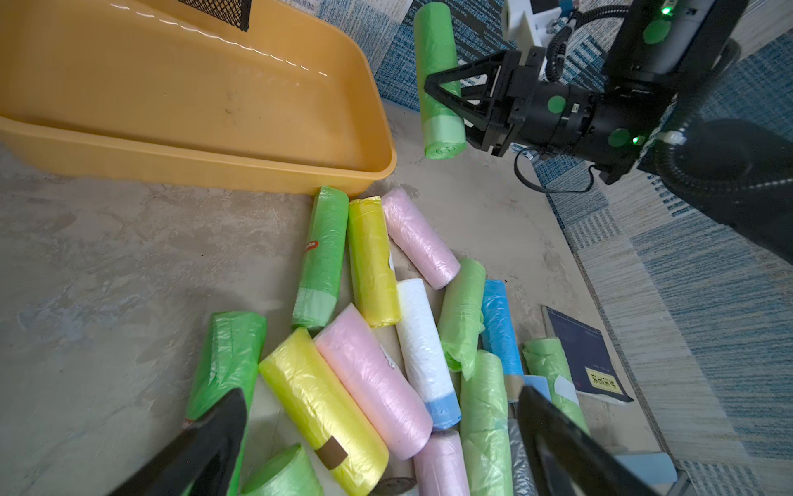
Should an alarm that triggers when the yellow roll located at (318,399) is right of the gripper in the camera view stay silent?
Answer:
yes
From the wrist camera's view, if the gripper slides right, is it moving toward or away from the held roll located at (435,64)?
Answer:
toward
Suppose the yellow roll located at (318,399) was the goal and the gripper had been traveling to the right as the camera sees it. Has it overshot or stopped short?
Answer:
overshot
Want the box located at (193,98) farther from the image centre? Push it from which side, right or left?
Answer:
right
